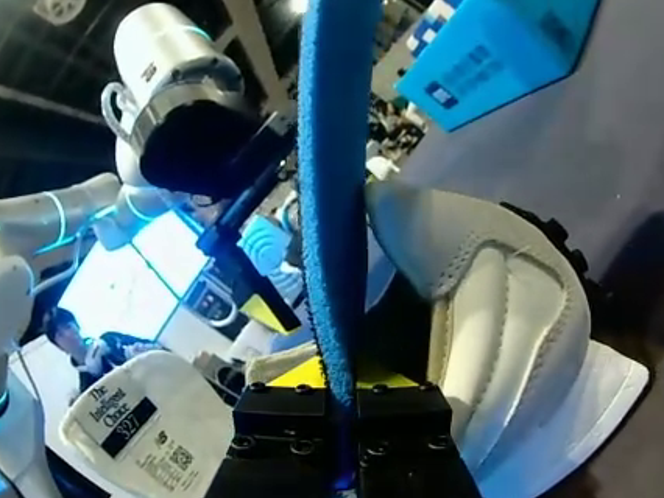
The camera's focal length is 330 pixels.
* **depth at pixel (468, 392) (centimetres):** 7.9
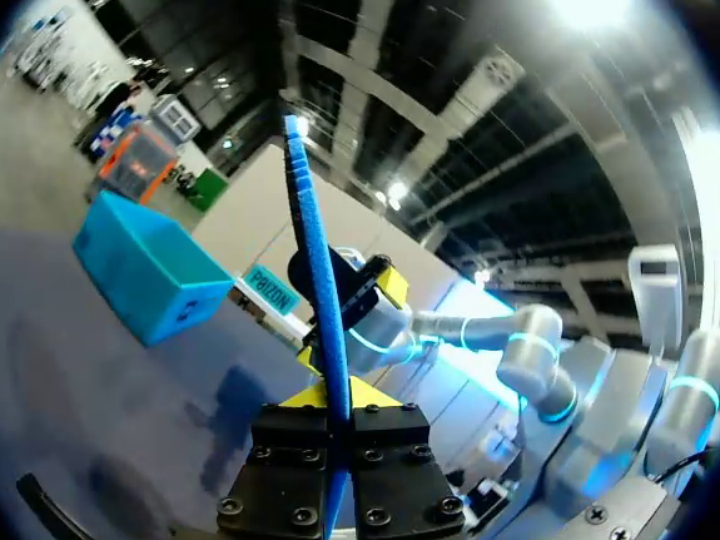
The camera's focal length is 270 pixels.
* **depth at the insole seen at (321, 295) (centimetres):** 8.4
